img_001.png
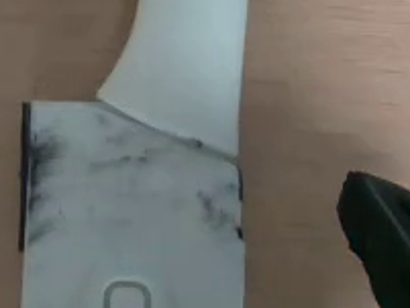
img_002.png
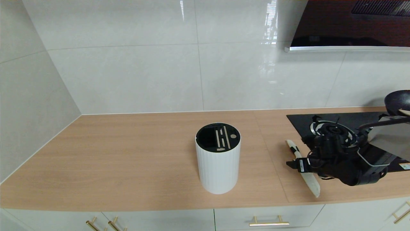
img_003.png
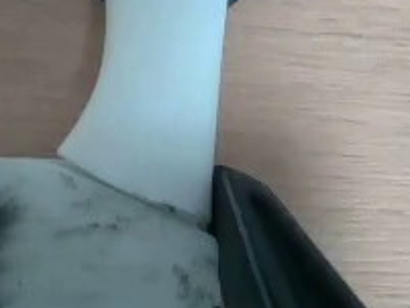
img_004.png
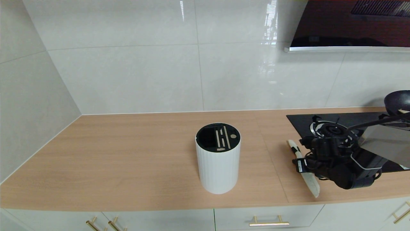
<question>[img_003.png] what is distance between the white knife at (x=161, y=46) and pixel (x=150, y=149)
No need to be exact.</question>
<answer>21 mm</answer>
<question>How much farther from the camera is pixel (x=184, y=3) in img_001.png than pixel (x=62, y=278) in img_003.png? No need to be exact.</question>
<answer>37 mm</answer>
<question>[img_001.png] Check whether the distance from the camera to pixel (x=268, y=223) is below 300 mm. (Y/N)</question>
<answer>Y</answer>
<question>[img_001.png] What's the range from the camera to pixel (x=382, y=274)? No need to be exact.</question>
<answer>124 mm</answer>
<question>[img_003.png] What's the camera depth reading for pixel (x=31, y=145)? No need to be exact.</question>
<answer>146 mm</answer>
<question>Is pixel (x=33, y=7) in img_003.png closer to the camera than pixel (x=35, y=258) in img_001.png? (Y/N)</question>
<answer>N</answer>
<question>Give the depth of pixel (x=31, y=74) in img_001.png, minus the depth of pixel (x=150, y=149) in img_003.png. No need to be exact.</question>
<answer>31 mm</answer>
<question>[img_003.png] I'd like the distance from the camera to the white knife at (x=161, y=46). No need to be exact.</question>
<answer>136 mm</answer>
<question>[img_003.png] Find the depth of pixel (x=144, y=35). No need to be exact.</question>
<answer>136 mm</answer>
